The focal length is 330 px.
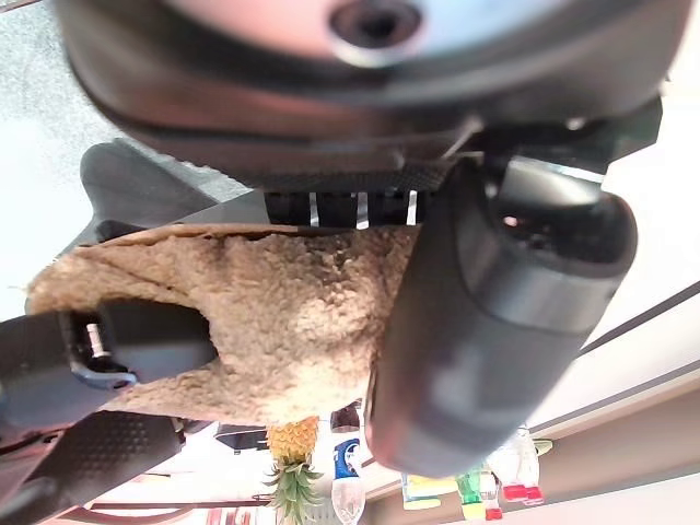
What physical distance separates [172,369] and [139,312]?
0.018 m

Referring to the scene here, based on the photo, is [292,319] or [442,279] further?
[292,319]

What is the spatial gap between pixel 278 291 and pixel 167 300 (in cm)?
3.2

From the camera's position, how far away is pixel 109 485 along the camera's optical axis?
160 millimetres

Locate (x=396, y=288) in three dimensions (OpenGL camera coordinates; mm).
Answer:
(8, -3, -90)

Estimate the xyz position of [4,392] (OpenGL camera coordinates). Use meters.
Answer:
(-0.094, -0.030, -0.085)

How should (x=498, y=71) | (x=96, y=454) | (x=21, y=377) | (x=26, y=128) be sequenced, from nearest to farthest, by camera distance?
(x=498, y=71)
(x=21, y=377)
(x=96, y=454)
(x=26, y=128)

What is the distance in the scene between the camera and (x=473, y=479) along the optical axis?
1.628 ft

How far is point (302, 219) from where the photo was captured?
10.7 centimetres

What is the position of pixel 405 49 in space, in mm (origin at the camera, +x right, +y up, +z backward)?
(5, 29, -43)

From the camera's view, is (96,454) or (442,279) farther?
(96,454)

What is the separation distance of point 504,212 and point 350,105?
3.0cm

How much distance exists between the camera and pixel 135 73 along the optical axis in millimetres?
49

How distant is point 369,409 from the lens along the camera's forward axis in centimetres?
9.4

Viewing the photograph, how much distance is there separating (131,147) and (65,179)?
0.578ft

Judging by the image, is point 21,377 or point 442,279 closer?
point 442,279

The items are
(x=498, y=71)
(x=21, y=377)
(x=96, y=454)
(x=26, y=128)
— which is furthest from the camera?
(x=26, y=128)

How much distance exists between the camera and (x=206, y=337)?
0.312 feet

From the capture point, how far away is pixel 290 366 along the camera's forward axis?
0.088 metres

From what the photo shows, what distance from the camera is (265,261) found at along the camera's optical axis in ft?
0.304

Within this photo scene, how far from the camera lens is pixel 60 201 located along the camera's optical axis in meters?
0.714

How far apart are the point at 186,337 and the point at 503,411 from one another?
3.25 inches

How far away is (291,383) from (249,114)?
0.065 meters
